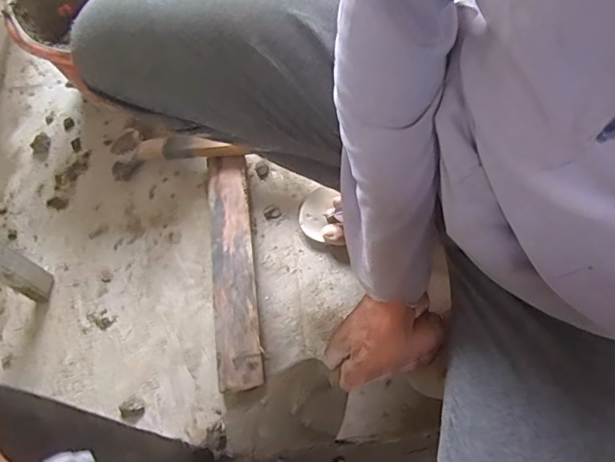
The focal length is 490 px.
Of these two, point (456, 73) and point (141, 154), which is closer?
point (456, 73)

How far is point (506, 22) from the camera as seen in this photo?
21.3 centimetres

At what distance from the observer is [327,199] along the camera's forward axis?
70.3 centimetres

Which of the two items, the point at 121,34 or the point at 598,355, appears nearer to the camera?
the point at 598,355

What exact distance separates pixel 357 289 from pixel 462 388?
29.7 centimetres

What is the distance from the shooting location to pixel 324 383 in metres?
0.546

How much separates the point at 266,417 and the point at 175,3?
43.3 centimetres

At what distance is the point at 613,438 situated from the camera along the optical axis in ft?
1.001

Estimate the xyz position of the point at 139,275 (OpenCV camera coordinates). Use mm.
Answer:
(-228, 61, 671)

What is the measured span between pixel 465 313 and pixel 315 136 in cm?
19.9

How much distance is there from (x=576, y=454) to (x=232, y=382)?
14.66 inches

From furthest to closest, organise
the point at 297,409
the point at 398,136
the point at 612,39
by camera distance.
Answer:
the point at 297,409, the point at 398,136, the point at 612,39

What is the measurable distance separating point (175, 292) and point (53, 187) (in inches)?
10.03

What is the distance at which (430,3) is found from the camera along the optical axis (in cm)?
31.4

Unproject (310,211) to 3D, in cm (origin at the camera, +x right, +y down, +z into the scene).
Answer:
(0.4, -2.8, 69.6)

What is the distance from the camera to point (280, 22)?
42.3cm

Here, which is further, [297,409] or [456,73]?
[297,409]

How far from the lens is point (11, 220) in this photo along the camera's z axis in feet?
2.312

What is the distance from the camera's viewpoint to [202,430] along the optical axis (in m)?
0.578

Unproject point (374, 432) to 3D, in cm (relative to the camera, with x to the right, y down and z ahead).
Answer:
(7.8, 23.5, 57.8)

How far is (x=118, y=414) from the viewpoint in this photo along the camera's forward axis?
23.02 inches

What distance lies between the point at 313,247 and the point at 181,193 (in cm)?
21.4

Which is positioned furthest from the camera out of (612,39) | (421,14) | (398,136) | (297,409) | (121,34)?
(297,409)
